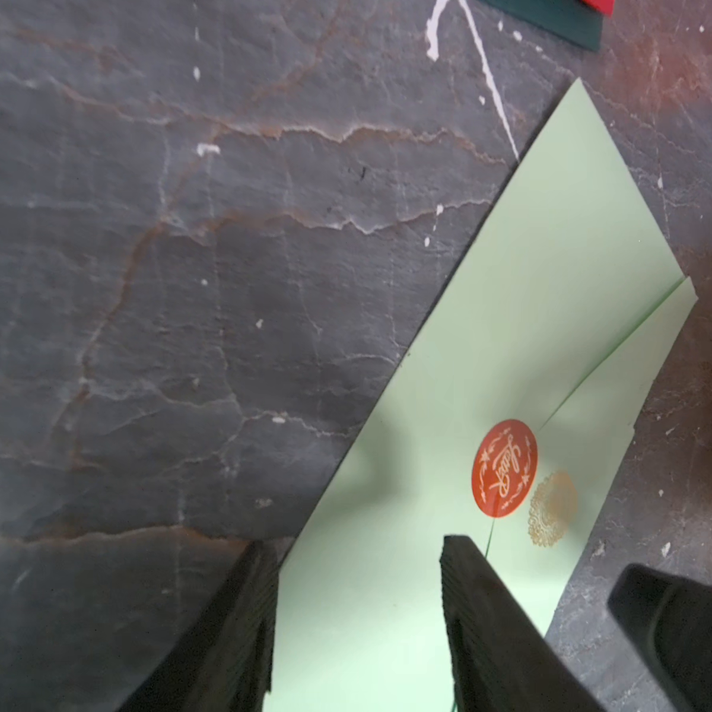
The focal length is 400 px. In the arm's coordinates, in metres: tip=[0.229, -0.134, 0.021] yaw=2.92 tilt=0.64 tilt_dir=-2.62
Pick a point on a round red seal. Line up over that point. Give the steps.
Round red seal: pixel (503, 469)
Spot straight below the gripper: (336, 542)
Offset right in the image ≈ 0.060 m
Offset up in the image ≈ 0.007 m
Image right, in the arm's axes = (cos(yaw), sin(yaw)) = (cos(2.92), sin(2.92)) = (-0.976, 0.220)
Image up, in the arm's axes = (-sin(yaw), cos(yaw)) = (-0.220, -0.976)
Move = offset right * image right + offset up * image up = 0.060 * (-0.976, 0.220) + 0.007 * (-0.220, -0.976) = (-0.060, 0.006) m
New position = tip + move = (0.229, -0.134) + (-0.060, 0.006) = (0.169, -0.128) m
Distance to move = sqrt((-0.060)^2 + 0.006^2) = 0.060 m
Lined up already (within 0.02 m)? 0.060 >= 0.02, so no
